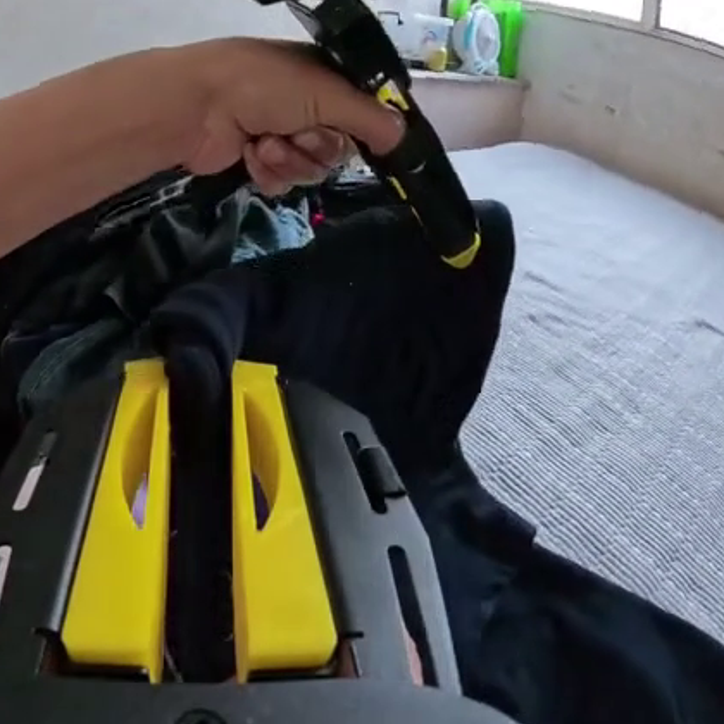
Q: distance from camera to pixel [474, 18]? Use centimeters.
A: Looks like 186.5 centimeters.
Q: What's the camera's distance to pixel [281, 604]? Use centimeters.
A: Approximately 6.5 centimeters.
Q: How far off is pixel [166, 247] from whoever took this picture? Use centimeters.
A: Estimated at 52.0 centimeters.
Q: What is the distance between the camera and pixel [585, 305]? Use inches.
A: It's 36.6 inches away.
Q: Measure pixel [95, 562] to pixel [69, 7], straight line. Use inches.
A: They're about 66.2 inches apart.
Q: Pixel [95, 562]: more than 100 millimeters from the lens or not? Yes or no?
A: No
